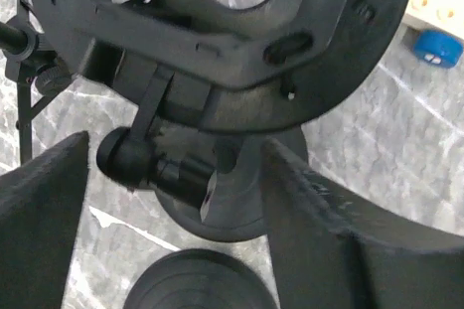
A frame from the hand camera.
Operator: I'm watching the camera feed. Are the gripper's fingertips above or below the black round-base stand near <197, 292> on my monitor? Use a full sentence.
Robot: The gripper's fingertips appear above the black round-base stand near <197, 292> in the shot.
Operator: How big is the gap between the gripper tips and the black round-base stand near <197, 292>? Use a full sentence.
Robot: From the end effector fingertips to the black round-base stand near <197, 292> it is 173 millimeters.
